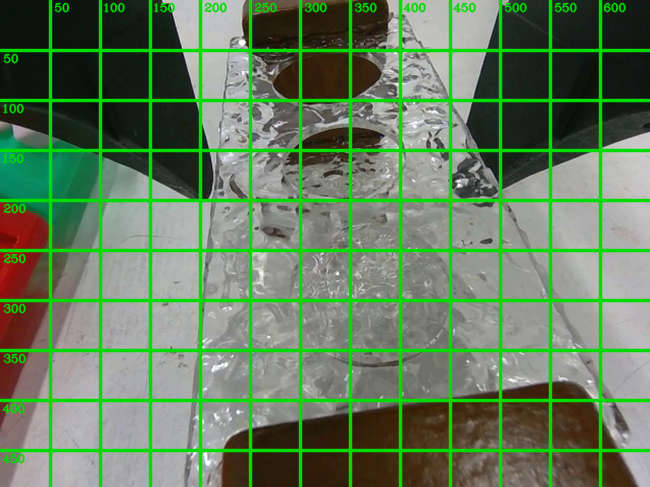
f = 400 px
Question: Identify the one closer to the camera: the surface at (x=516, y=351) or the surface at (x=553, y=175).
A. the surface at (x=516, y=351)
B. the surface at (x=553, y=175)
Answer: A

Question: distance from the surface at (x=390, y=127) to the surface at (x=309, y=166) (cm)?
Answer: 2.8 centimetres

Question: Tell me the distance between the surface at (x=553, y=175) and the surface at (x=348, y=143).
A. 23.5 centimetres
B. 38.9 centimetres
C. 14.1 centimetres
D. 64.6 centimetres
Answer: C

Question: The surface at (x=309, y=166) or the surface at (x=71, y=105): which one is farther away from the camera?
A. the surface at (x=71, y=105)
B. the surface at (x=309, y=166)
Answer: B

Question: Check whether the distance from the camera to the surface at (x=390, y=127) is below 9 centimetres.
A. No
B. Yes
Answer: A

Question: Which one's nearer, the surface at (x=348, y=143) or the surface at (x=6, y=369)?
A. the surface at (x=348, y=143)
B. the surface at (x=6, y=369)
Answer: A

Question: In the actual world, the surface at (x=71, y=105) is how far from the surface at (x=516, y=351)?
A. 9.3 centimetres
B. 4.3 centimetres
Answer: A

